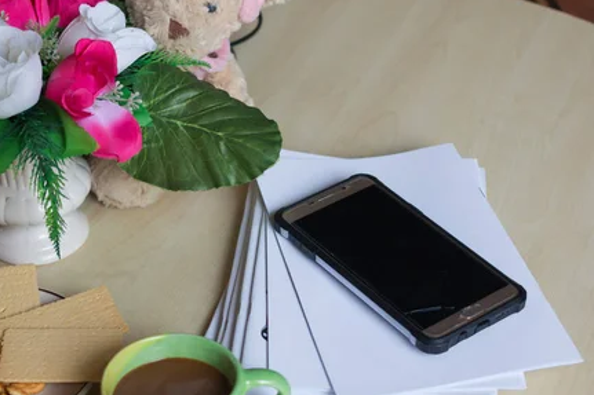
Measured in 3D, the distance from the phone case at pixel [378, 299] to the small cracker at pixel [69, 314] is 0.20 meters.
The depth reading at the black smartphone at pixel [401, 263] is 0.95 meters.
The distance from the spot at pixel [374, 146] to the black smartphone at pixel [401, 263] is 0.18 meters.
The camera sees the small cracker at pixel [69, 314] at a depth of 0.95 meters.
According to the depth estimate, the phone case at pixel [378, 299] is 0.93 meters from the camera.
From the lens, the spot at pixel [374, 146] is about 1.11 meters away.
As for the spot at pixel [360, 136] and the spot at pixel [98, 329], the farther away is the spot at pixel [360, 136].
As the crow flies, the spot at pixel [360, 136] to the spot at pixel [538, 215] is 0.16 meters.
